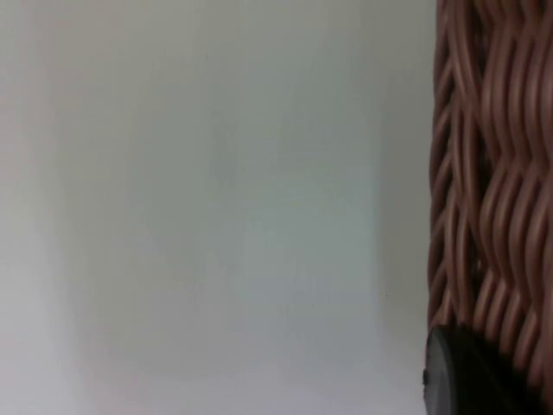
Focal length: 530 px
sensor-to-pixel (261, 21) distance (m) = 0.219
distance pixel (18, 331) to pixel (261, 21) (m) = 0.157
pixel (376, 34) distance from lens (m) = 0.240
